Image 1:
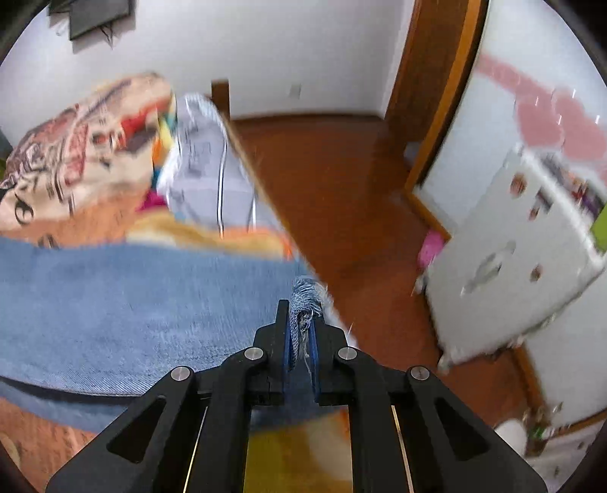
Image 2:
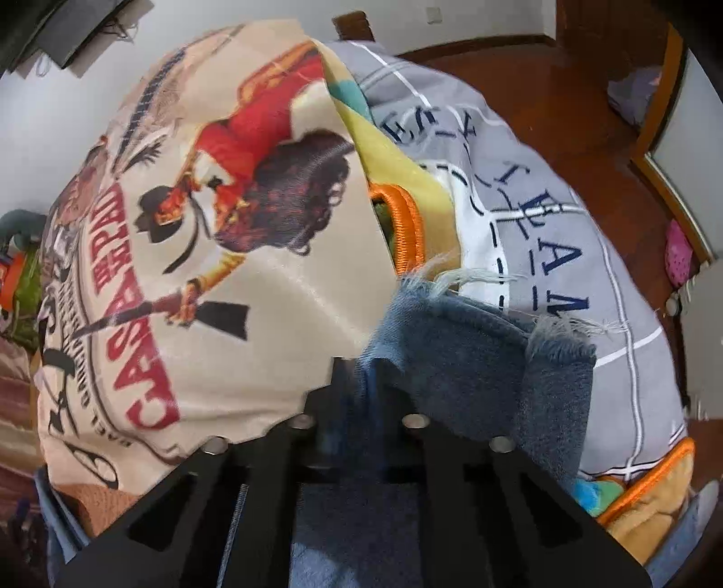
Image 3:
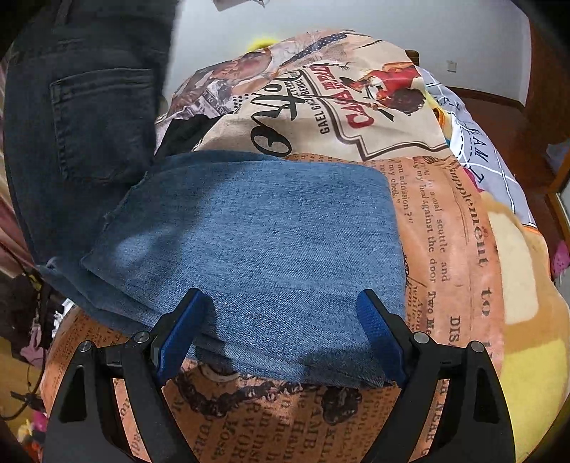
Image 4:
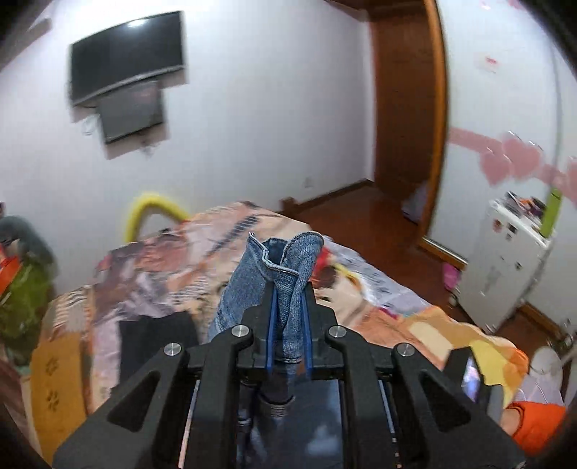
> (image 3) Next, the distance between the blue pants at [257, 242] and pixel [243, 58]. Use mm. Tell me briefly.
717 millimeters
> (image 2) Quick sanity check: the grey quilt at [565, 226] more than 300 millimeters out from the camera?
No
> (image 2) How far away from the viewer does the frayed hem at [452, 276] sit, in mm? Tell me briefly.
Estimated at 130 millimeters.
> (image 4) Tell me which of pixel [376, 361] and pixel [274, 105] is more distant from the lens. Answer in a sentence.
That would be pixel [274, 105].
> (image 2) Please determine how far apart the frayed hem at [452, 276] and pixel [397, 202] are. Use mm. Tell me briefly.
~47 millimeters
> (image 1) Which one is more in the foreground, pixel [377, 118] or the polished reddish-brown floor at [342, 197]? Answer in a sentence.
The polished reddish-brown floor at [342, 197] is nearer the lens.
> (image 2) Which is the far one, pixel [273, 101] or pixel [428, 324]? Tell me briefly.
Probably pixel [273, 101].
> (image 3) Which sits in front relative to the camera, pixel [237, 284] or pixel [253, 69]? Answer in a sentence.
Pixel [237, 284] sits closer.
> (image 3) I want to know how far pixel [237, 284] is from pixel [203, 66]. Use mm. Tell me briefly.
Roughly 1581 millimeters in a straight line.
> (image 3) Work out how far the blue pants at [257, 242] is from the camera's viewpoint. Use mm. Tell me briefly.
Approximately 134 millimeters.
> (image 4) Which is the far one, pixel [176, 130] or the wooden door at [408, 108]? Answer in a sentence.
The wooden door at [408, 108] is farther.
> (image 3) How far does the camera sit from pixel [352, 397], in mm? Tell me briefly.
94 millimeters, roughly.
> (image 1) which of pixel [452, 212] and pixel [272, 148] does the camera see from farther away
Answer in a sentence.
Pixel [272, 148] is further.
